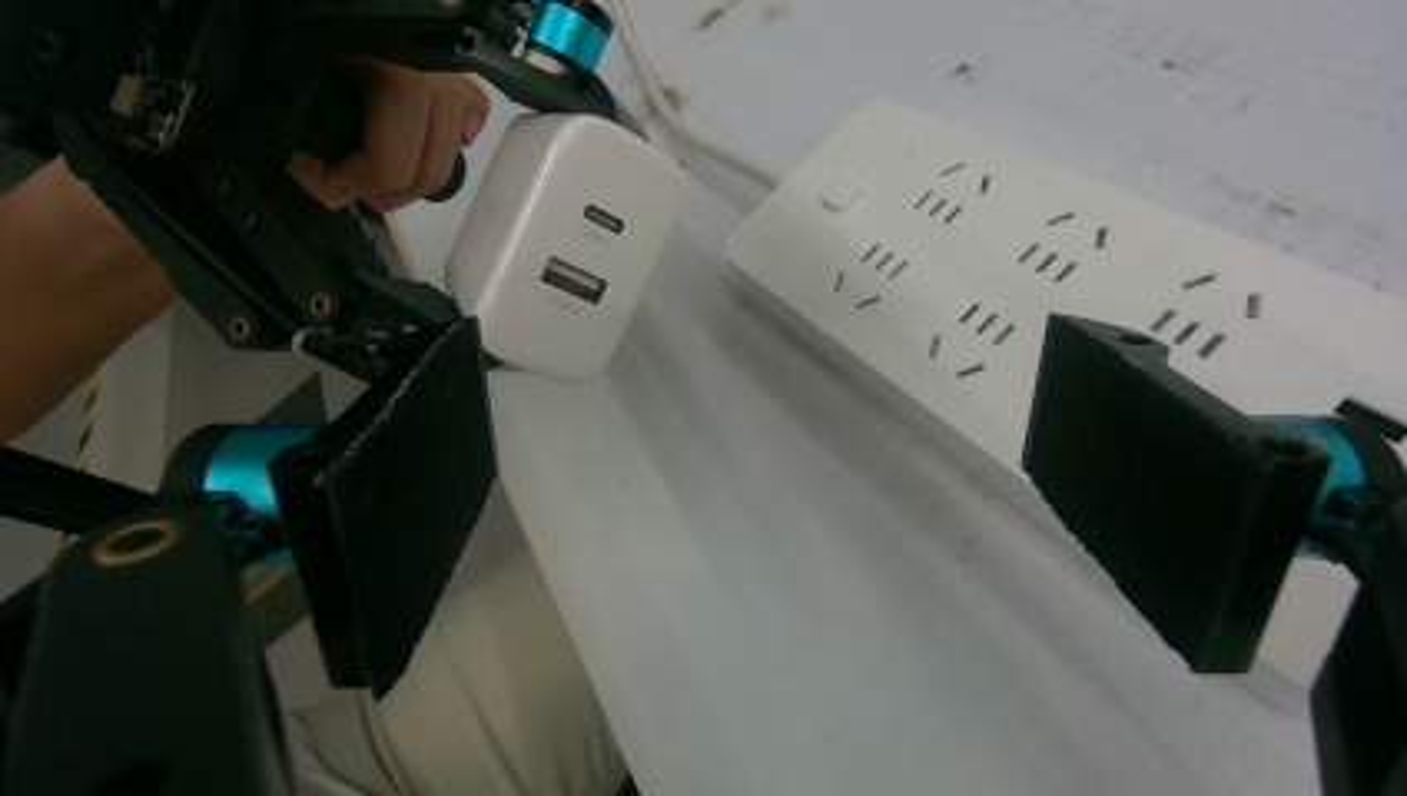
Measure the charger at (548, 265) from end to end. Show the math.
Actual size ≈ 5.0 cm
Opposite edges: (502, 361), (614, 128)
Apparent size = sqrt((614 - 502)^2 + (361 - 128)^2) = 259 px
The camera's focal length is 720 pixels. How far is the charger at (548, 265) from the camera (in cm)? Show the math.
Depth = focal length * actual size / apparent size = 720 * 5.0 / 259 = 13.9 cm
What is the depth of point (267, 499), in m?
0.080
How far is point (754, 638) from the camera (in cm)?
22.8
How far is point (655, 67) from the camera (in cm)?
40.8
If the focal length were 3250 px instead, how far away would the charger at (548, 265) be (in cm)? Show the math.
Depth = focal length * actual size / apparent size = 3250 * 5.0 / 259 = 62.7 cm
